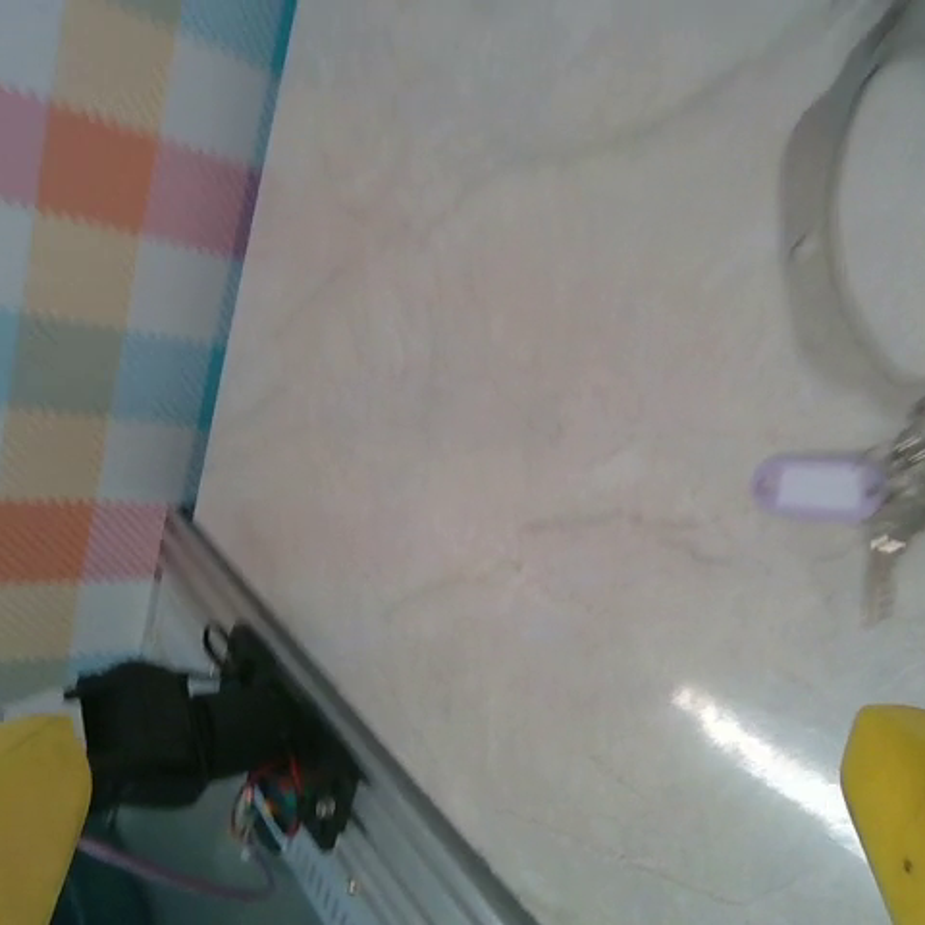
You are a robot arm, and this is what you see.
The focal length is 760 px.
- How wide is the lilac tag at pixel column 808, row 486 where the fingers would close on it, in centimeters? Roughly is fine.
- 2 cm
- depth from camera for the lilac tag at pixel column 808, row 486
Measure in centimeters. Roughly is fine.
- 28 cm
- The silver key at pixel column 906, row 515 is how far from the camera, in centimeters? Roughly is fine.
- 25 cm
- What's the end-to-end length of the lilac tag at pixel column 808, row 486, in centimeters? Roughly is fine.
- 5 cm
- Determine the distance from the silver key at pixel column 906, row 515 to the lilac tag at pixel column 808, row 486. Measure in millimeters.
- 35 mm
